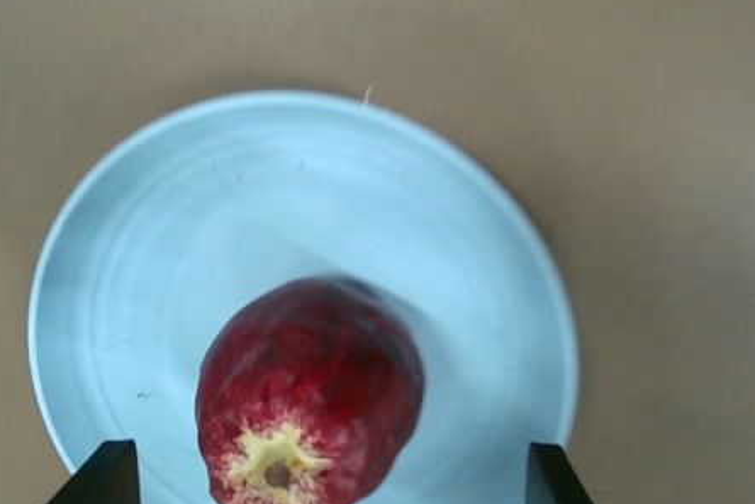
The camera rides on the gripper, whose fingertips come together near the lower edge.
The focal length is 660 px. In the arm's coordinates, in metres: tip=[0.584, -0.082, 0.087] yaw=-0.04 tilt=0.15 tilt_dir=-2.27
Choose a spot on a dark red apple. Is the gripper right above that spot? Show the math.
Dark red apple: at (313, 399)
Going straight down, the gripper lands at: (337, 460)
Error right in the picture ≈ -0.007 m
Error up in the picture ≈ 0.016 m
Picture right, in the arm's axes = (cos(yaw), sin(yaw)) = (cos(-0.04), sin(-0.04)) = (0.999, -0.040)
Picture up, in the arm's axes = (-sin(yaw), cos(yaw)) = (0.040, 0.999)
Move = error right × picture right + error up × picture up = -0.007 × (0.999, -0.040) + 0.016 × (0.040, 0.999) = (-0.006, 0.016) m
Target = tip + move = (0.584, -0.082) + (-0.006, 0.016) = (0.578, -0.066) m
Distance to move = √((-0.006)² + 0.016²) = 0.017 m
Lined up (within 0.02 m)? 0.017 < 0.02, so yes
